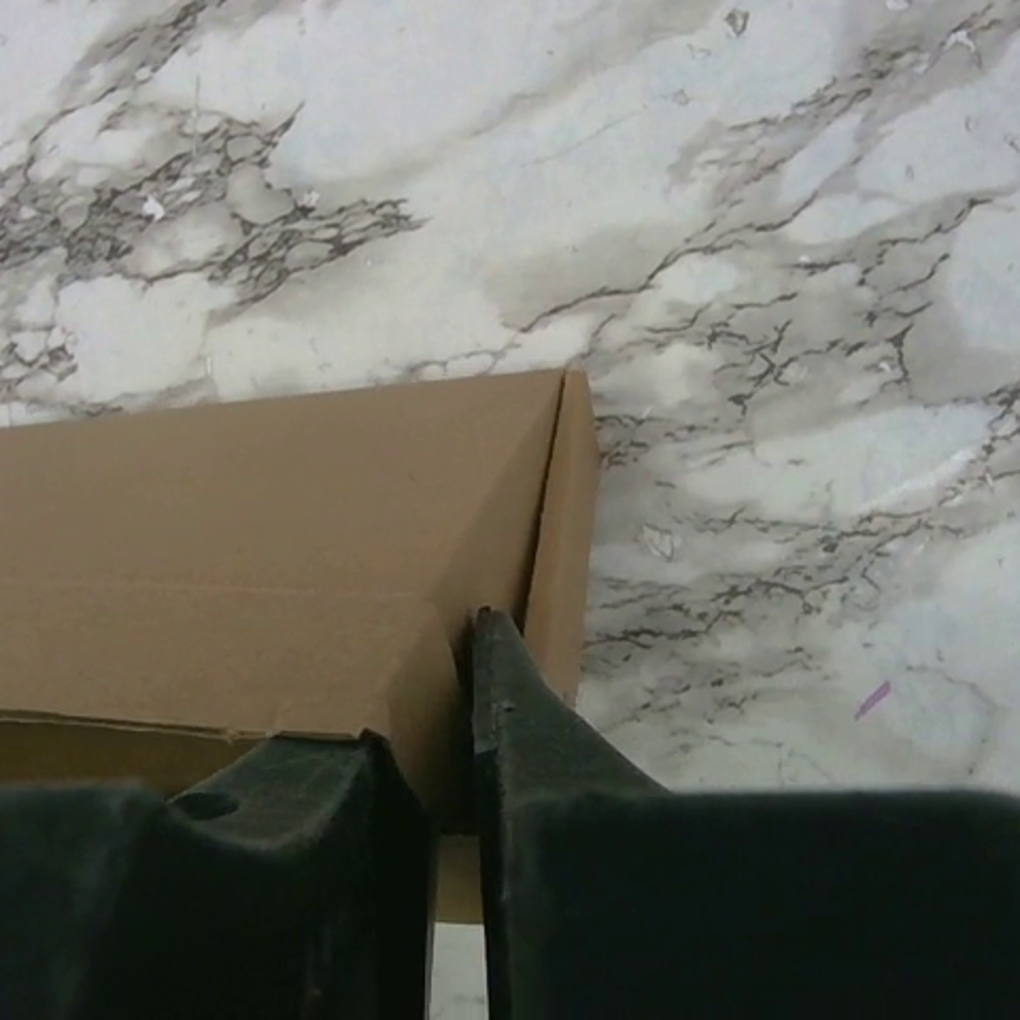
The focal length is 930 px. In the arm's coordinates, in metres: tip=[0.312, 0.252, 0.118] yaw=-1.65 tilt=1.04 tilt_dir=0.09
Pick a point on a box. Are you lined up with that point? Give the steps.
Box: pixel (71, 600)
Going straight down, the gripper lands at: (583, 638)
Gap right in the image ≈ -0.050 m
Gap up in the image ≈ 0.004 m
Image right, in the arm's axes = (cos(yaw), sin(yaw)) = (cos(-1.65), sin(-1.65)) = (-0.079, -0.997)
Image up, in the arm's axes = (-sin(yaw), cos(yaw)) = (0.997, -0.079)
Move = gap right · image right + gap up · image up = -0.050 · (-0.079, -0.997) + 0.004 · (0.997, -0.079) = (0.008, 0.050) m
Goal = tip + move = (0.312, 0.252) + (0.008, 0.050) = (0.320, 0.302) m
Distance to move = √(0.008² + 0.050²) = 0.051 m
Lined up (within 0.02 m)? 0.051 ≥ 0.02, so no
